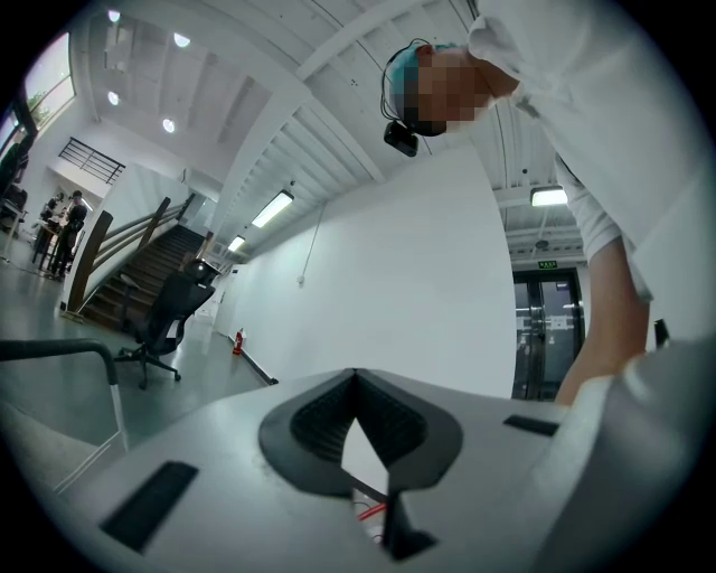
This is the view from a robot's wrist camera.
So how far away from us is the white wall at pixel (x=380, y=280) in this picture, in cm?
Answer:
It's 124 cm away.
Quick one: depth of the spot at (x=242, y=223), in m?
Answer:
Around 3.01 m.
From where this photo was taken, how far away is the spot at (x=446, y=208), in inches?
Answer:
It's roughly 43 in from the lens.
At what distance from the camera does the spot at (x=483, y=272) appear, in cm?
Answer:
Looks like 81 cm.
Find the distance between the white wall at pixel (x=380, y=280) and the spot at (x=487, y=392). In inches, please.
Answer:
37 in
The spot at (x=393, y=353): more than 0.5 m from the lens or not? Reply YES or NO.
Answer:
YES
